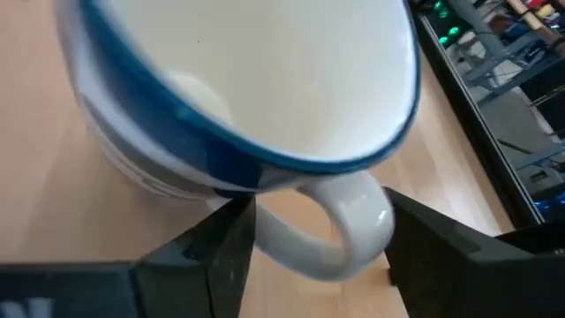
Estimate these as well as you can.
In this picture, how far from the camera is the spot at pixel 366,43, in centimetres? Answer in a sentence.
From the lens, the spot at pixel 366,43 is about 10.9cm away.
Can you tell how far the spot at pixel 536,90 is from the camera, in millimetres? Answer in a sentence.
The spot at pixel 536,90 lies at roughly 2985mm from the camera.
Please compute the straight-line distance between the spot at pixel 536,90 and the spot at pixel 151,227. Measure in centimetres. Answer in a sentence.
distance from the spot at pixel 536,90 to the spot at pixel 151,227 is roughly 402.4cm
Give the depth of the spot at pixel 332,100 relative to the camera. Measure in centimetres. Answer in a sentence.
Relative to the camera, the spot at pixel 332,100 sits at a depth of 11.4cm.
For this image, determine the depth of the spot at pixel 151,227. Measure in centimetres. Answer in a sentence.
The spot at pixel 151,227 has a depth from the camera of 12.6cm.
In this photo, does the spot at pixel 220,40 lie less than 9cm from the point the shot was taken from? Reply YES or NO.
NO
